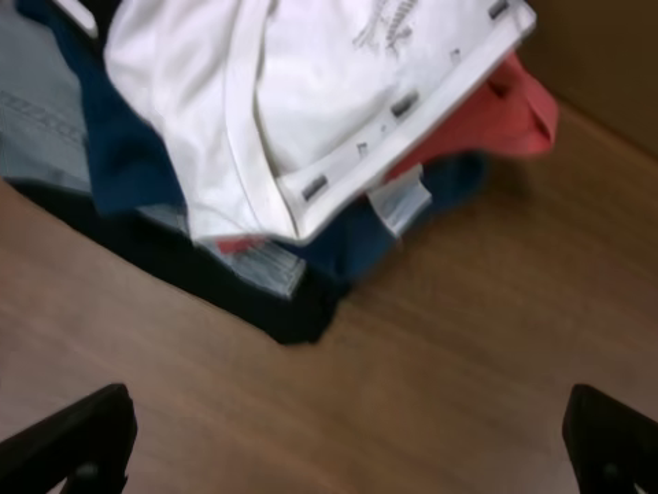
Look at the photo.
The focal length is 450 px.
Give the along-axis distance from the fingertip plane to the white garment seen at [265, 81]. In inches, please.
5.5 in
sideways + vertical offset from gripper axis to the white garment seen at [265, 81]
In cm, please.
3.9 cm to the left and 5.2 cm up
